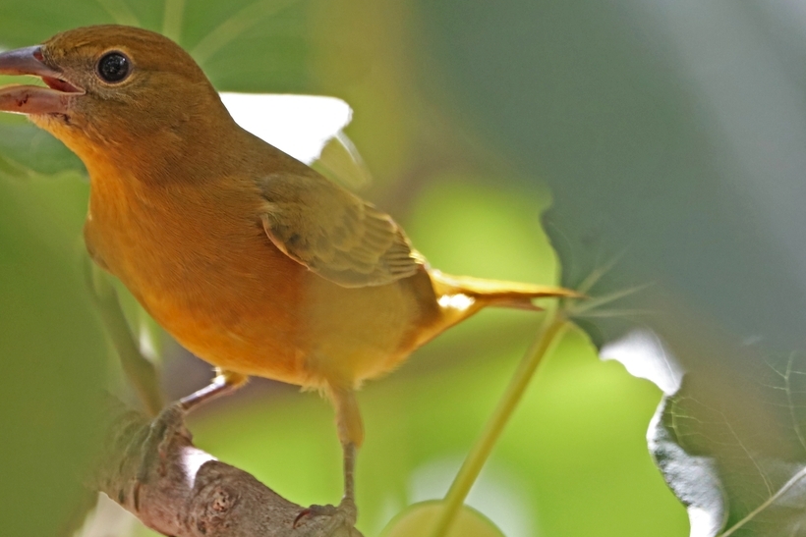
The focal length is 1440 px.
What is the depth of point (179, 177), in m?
0.337
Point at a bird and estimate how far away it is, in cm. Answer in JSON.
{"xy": [233, 230], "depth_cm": 33.2}
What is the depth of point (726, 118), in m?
0.152
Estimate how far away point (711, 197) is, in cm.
15.3
